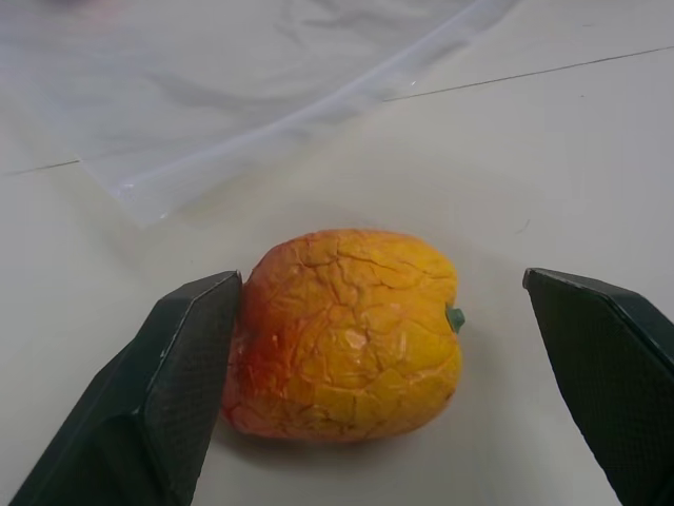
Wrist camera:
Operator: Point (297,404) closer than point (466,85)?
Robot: Yes.
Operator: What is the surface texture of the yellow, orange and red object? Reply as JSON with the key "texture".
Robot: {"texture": "wrinkled"}
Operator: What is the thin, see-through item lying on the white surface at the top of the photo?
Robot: It is a clear plastic bag.
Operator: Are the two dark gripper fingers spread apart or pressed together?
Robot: Spread apart
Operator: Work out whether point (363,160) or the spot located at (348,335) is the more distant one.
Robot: Point (363,160).
